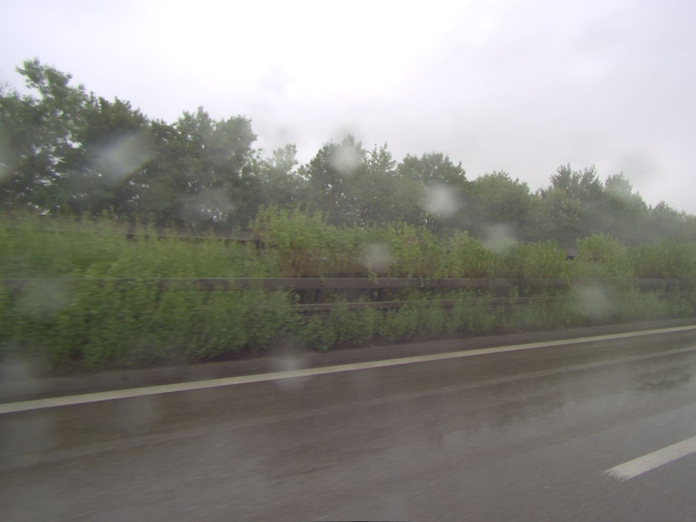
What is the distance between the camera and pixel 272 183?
99.3 ft

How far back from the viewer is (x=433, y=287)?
868cm

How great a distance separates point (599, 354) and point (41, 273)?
39.2 ft

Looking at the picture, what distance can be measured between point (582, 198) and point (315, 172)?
30.3 meters

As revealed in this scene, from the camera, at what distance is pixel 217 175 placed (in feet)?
84.7

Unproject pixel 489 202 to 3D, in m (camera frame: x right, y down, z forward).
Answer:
(13.56, -5.38, 40.62)

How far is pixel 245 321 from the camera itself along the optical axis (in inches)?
254

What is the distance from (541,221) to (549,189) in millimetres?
4608

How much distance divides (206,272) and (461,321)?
5.01 metres

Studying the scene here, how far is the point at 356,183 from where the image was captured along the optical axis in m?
34.1

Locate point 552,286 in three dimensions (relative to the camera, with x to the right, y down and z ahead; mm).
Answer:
(5094, 597, 10474)

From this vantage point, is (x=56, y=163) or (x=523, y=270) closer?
(x=523, y=270)

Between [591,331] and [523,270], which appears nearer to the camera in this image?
[523,270]

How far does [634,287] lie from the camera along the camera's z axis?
38.3ft

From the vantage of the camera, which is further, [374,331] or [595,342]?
[595,342]

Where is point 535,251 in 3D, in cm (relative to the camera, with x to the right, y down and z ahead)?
(456, -23, 1024)

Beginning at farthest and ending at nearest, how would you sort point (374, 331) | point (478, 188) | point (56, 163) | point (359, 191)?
point (478, 188)
point (359, 191)
point (56, 163)
point (374, 331)

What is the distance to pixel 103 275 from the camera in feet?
19.2

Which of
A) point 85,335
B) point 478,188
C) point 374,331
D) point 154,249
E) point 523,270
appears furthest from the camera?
point 478,188

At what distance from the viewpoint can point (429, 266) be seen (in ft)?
28.7

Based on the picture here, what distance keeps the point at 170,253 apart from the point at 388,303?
12.4ft

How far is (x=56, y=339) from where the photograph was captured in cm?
532

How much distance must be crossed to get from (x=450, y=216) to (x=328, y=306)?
104ft
